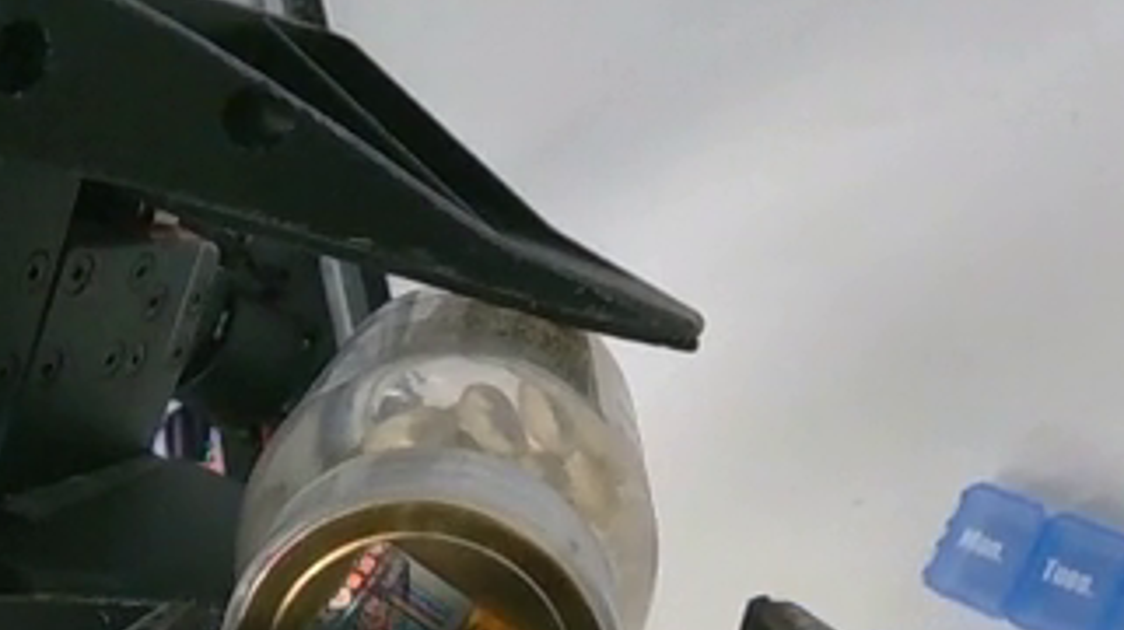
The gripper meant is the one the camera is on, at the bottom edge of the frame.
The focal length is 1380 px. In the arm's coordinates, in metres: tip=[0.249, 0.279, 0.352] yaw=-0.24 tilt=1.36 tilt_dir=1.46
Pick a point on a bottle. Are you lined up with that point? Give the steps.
Bottle: pixel (446, 568)
Going straight down, the gripper lands at: (477, 611)
Error right in the image ≈ 0.008 m (measured parallel to the ground, though from here the point appears left of the landing spot)
Error up in the image ≈ -0.001 m
Image right, in the arm's axes = (cos(yaw), sin(yaw)) = (cos(-0.24), sin(-0.24)) = (0.971, -0.238)
Image up, in the arm's axes = (-sin(yaw), cos(yaw)) = (0.238, 0.971)
Move = error right × image right + error up × image up = 0.008 × (0.971, -0.238) + (-0.001) × (0.238, 0.971) = (0.008, -0.003) m
Goal = tip + move = (0.249, 0.279) + (0.008, -0.003) = (0.257, 0.276) m
Length of the move = √(0.008² + (-0.003)²) = 0.009 m
Lined up (within 0.02 m)? 0.009 < 0.02, so yes
